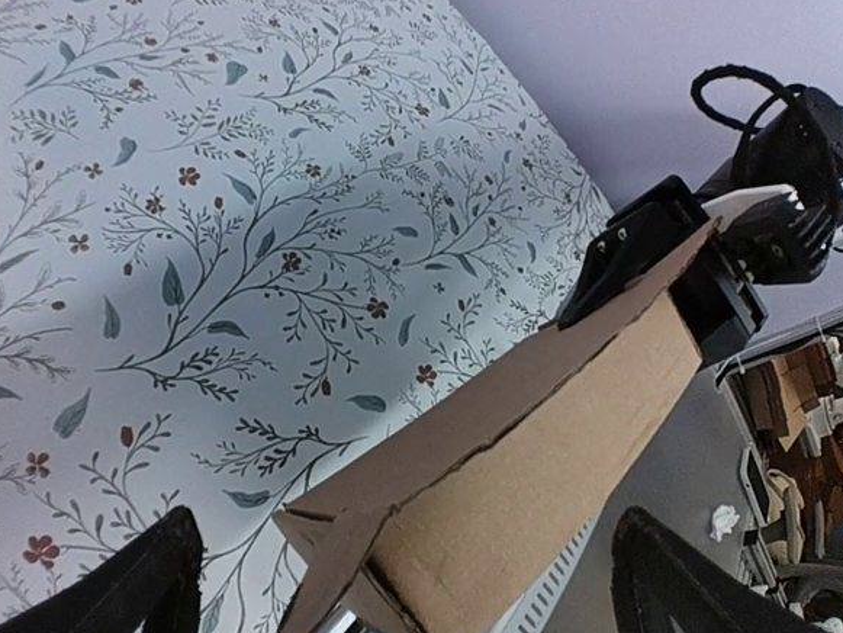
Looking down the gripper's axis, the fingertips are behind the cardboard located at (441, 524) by 2.5 cm.
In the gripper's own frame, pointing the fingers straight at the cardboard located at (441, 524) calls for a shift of 0.9 cm to the right and 2.4 cm down.
